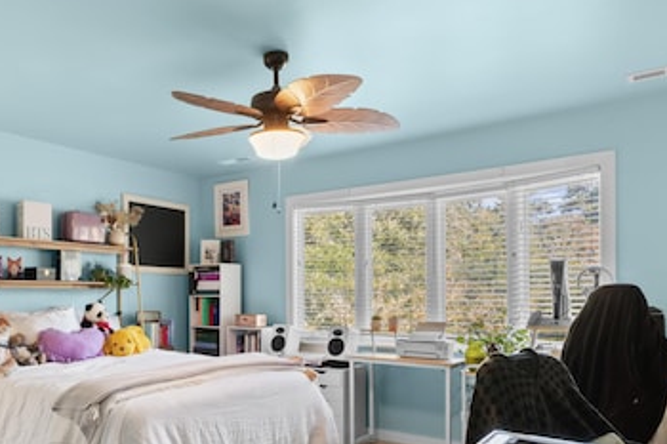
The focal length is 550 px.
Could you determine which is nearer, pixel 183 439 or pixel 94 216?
pixel 183 439

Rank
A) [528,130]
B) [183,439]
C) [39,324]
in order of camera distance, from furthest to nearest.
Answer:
[528,130], [39,324], [183,439]

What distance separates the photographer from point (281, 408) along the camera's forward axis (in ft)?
10.0

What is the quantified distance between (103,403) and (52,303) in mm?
2258

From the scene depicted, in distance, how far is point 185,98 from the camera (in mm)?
2522

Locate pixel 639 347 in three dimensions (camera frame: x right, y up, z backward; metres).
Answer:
(1.17, -0.51, -2.39)

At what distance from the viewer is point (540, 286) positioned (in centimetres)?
423

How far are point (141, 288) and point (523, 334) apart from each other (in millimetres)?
3217

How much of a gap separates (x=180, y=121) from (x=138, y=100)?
491mm

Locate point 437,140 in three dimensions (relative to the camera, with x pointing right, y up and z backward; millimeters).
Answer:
(768, 622, -4673)

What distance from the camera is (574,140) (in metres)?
4.15

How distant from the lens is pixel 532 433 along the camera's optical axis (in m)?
1.48

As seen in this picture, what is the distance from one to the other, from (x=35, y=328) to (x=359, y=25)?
2909 millimetres

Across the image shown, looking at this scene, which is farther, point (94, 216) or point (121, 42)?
point (94, 216)

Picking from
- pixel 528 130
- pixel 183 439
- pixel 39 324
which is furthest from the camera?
pixel 528 130

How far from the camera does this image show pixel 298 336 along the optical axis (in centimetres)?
493

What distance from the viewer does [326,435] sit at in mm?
3279

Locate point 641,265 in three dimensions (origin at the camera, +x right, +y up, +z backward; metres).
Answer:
(1.87, -0.30, -3.87)

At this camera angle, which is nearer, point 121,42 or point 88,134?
point 121,42

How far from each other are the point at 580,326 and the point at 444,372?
197cm

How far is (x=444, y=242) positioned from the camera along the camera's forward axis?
4.63 metres

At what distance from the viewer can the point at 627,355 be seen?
2.36m

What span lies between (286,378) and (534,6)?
2217 mm
